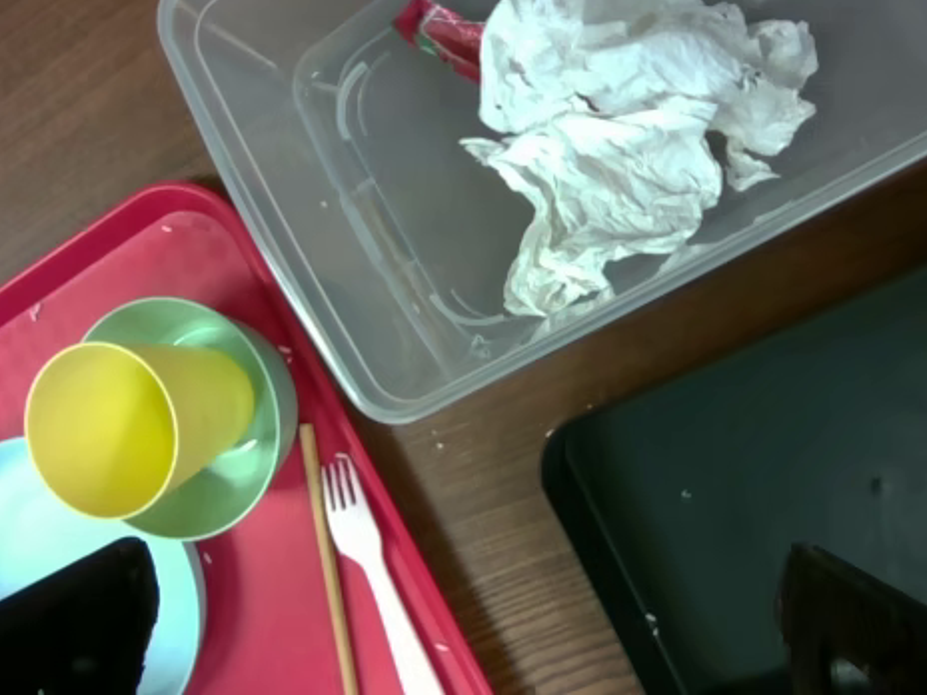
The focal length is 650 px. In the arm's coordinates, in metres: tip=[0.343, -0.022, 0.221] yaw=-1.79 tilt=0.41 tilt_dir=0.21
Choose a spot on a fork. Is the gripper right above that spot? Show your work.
Fork: at (354, 528)
Going straight down, the gripper lands at: (549, 377)
Gap right in the image ~ -0.100 m
Gap up in the image ~ -0.082 m
Image right, in the arm's axes = (cos(yaw), sin(yaw)) = (cos(-1.79), sin(-1.79)) = (-0.217, -0.976)
Image up, in the arm's axes = (-sin(yaw), cos(yaw)) = (0.976, -0.217)
Move = gap right * image right + gap up * image up = -0.100 * (-0.217, -0.976) + (-0.082) * (0.976, -0.217) = (-0.058, 0.115) m
Goal = tip + move = (0.343, -0.022) + (-0.058, 0.115) = (0.285, 0.093) m
Length of the move = sqrt((-0.058)**2 + 0.115**2) = 0.129 m
Lined up (within 0.02 m)? 0.129 >= 0.02, so no
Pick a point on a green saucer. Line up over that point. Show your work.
Green saucer: at (212, 502)
Going straight down, the gripper lands at: (549, 377)
Gap right in the image ~ -0.166 m
Gap up in the image ~ -0.065 m
Image right, in the arm's axes = (cos(yaw), sin(yaw)) = (cos(-1.79), sin(-1.79)) = (-0.217, -0.976)
Image up, in the arm's axes = (-sin(yaw), cos(yaw)) = (0.976, -0.217)
Move = gap right * image right + gap up * image up = -0.166 * (-0.217, -0.976) + (-0.065) * (0.976, -0.217) = (-0.027, 0.176) m
Goal = tip + move = (0.343, -0.022) + (-0.027, 0.176) = (0.316, 0.154) m
Length of the move = sqrt((-0.027)**2 + 0.176**2) = 0.178 m
Lined up before moving (within 0.02 m)? 0.178 >= 0.02, so no
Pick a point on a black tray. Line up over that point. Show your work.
Black tray: at (892, 438)
Going straight down, the gripper lands at: (549, 377)
Gap right in the image ~ 0.156 m
Gap up in the image ~ -0.023 m
Image right, in the arm's axes = (cos(yaw), sin(yaw)) = (cos(-1.79), sin(-1.79)) = (-0.217, -0.976)
Image up, in the arm's axes = (-sin(yaw), cos(yaw)) = (0.976, -0.217)
Move = gap right * image right + gap up * image up = 0.156 * (-0.217, -0.976) + (-0.023) * (0.976, -0.217) = (-0.056, -0.147) m
Goal = tip + move = (0.343, -0.022) + (-0.056, -0.147) = (0.287, -0.169) m
Length of the move = sqrt((-0.056)**2 + (-0.147)**2) = 0.157 m
Lined up before moving (within 0.02 m)? 0.157 >= 0.02, so no
